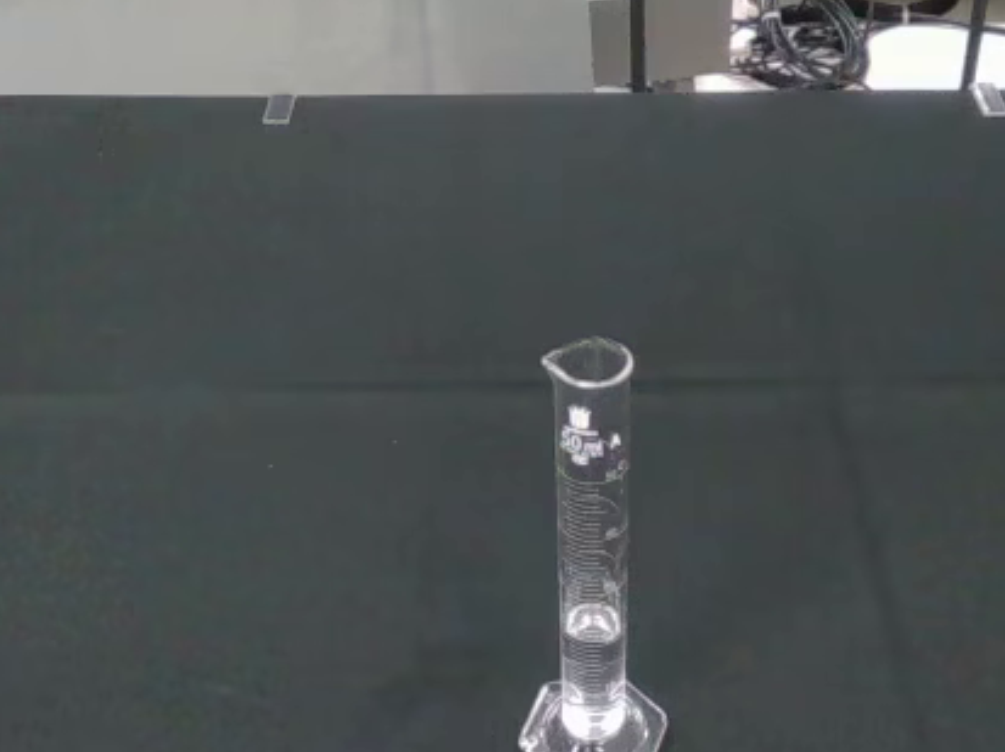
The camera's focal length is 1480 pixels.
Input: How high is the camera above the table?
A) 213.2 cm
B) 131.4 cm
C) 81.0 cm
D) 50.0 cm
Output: D
